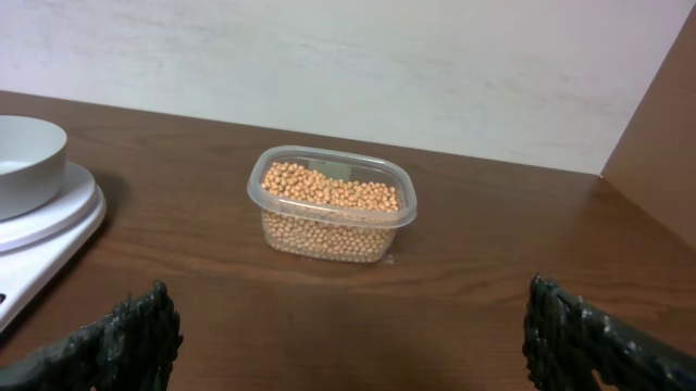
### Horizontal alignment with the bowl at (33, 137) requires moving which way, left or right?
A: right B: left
B

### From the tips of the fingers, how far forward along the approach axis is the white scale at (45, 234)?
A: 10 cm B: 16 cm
B

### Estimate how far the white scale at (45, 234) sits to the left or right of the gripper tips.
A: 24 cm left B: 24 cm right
A

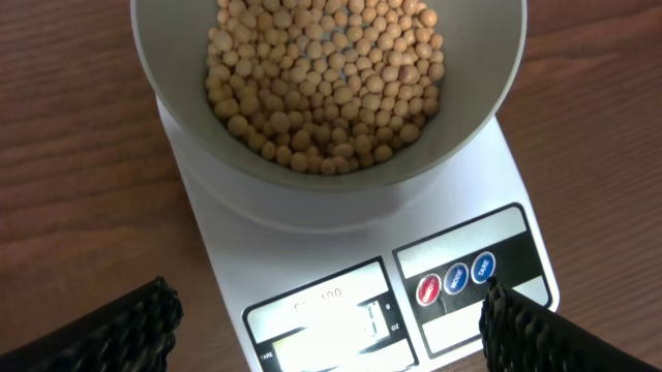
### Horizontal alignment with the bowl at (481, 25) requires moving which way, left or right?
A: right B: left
A

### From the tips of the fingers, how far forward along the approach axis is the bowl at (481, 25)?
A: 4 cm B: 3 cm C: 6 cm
C

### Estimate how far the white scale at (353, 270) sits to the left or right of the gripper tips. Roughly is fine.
1 cm right

